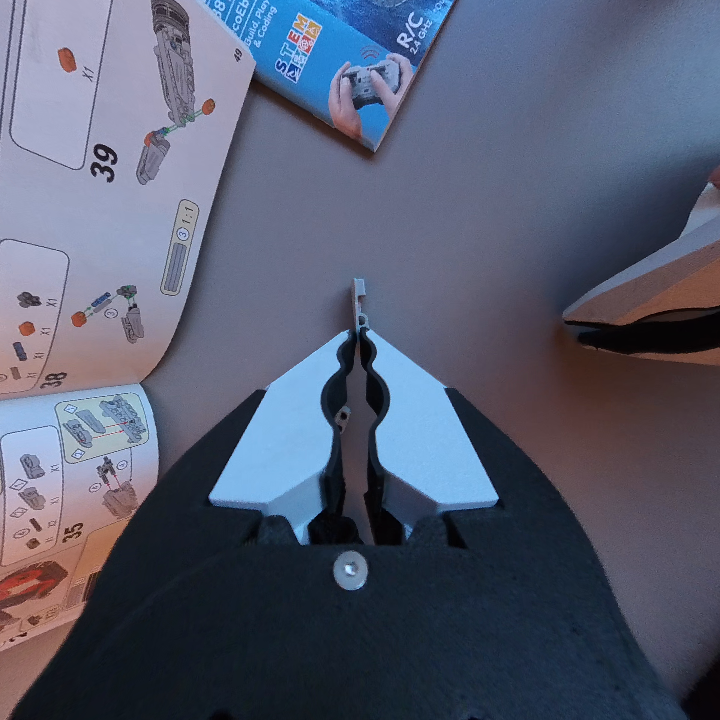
Relative to the camera, the point at 411,125 sits at a depth of 0.143 m.
Between the point at 27,578 and the point at 10,535, the one lying at greater depth is the point at 27,578.
The estimated depth of the point at 326,339 from the camera is 0.168 m.
